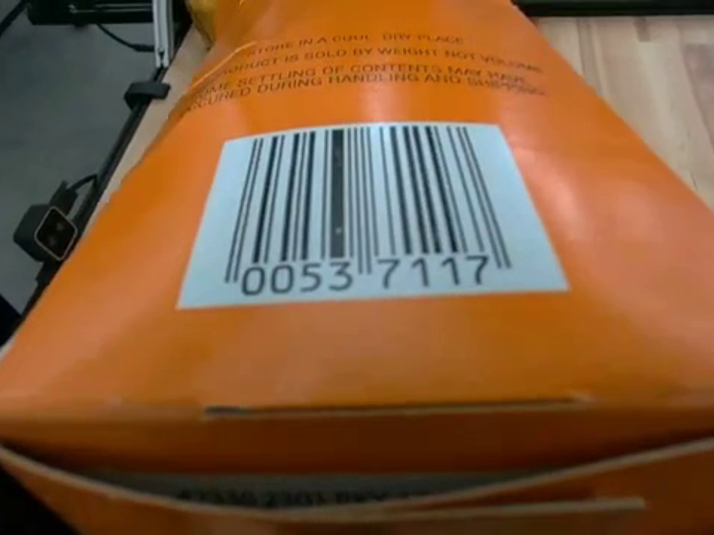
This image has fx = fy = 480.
Prompt: which is deeper point x=505, y=207 or point x=586, y=34
Reply in plain English.
Response: I think point x=586, y=34.

Prompt: How far are point x=26, y=146 and point x=586, y=34 from each other? Give it in inches. Reply in plain English.
Response: Around 75.0 in.

Prompt: How far back from the lens is point x=26, y=146? Give it in inches. Reply in plain English.
Response: The depth is 68.4 in.

Prompt: Not the pixel distance, the real one: how far is point x=139, y=263 from point x=316, y=170? Give it in inches. Reply in plain English.
Response: They're about 1.1 in apart.

